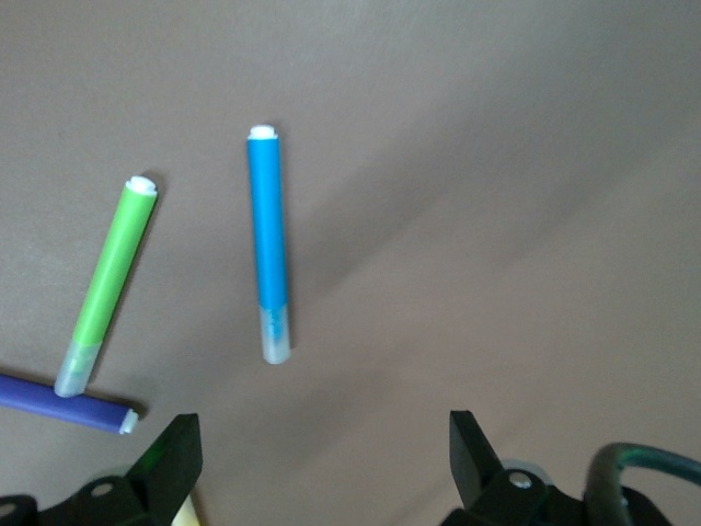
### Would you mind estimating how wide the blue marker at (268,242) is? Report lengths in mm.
16 millimetres

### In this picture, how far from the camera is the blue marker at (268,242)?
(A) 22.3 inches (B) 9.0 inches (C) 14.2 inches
B

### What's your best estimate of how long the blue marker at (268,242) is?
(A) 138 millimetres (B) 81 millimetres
A

